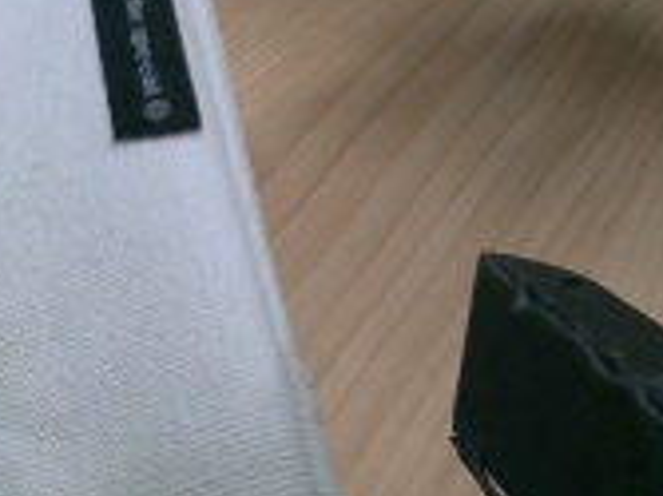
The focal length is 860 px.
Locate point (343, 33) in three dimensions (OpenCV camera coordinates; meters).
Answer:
(0.002, -0.058, 0.248)

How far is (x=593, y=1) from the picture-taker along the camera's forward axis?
12.23 inches

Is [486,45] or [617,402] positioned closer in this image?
[617,402]

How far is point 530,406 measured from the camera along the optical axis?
9.7cm

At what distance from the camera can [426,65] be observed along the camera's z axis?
25.4 centimetres

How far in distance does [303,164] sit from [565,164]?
0.259 feet

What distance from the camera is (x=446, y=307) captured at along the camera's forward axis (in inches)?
7.98

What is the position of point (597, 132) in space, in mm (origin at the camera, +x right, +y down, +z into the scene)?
(72, -31, 267)

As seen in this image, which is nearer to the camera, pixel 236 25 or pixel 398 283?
pixel 398 283

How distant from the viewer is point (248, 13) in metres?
0.237

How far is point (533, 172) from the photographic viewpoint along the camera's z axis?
244 millimetres

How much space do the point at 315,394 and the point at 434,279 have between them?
1.85 inches

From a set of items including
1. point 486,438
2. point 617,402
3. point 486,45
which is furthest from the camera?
point 486,45

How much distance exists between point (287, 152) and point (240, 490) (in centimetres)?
12.3

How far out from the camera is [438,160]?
0.759 ft

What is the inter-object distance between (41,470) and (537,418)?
5.6 centimetres

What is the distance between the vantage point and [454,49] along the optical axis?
264 mm
